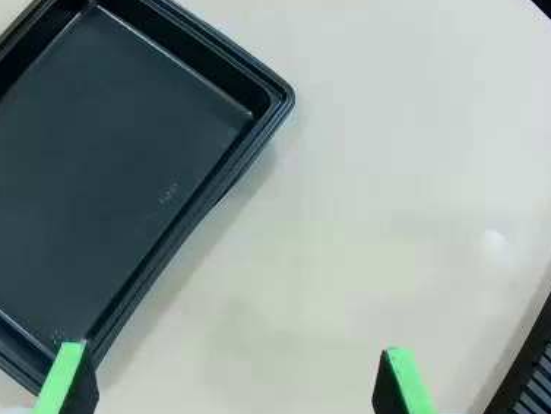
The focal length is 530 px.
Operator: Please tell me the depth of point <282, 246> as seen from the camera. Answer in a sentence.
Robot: Judging by eye, point <282, 246> is 27.4 centimetres from the camera.
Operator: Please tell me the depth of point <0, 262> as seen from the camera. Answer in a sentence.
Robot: Judging by eye, point <0, 262> is 23.5 centimetres from the camera.
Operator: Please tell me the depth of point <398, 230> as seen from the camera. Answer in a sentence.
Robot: Judging by eye, point <398, 230> is 29.2 centimetres from the camera.
